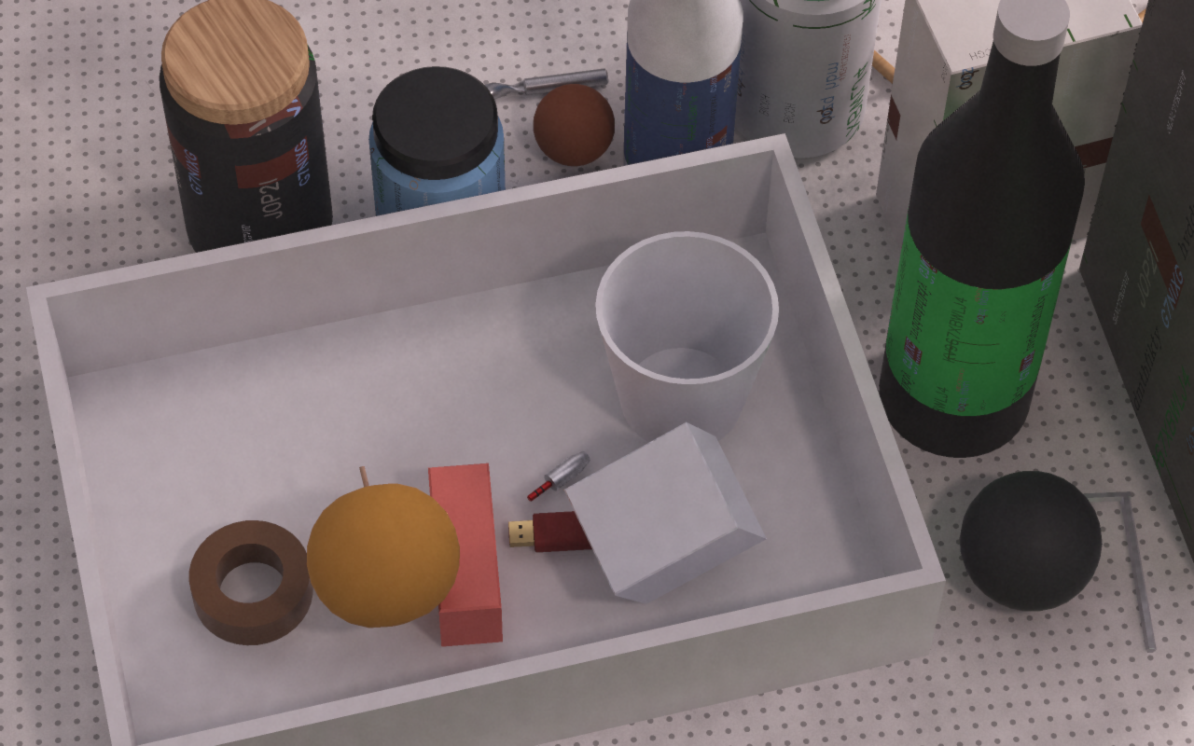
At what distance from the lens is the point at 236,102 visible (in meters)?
1.419

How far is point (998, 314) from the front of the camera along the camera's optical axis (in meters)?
1.380

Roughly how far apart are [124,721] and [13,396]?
241 millimetres

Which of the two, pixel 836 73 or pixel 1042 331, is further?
pixel 836 73

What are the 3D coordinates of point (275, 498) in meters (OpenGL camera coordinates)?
(-0.157, -0.061, -1.470)

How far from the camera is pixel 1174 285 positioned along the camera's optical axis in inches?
55.35

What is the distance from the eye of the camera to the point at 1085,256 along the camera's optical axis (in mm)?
1535

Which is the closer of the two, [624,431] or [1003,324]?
[1003,324]

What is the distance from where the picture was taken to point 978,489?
1.480 metres

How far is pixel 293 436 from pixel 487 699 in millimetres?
206

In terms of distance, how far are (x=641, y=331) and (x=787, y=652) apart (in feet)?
0.636

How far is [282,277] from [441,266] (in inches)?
3.22

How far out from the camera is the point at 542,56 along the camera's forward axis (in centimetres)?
162.1

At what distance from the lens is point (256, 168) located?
1455mm

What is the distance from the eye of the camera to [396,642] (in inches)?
56.25

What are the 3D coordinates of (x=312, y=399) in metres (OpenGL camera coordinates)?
(-0.142, -0.013, -1.500)
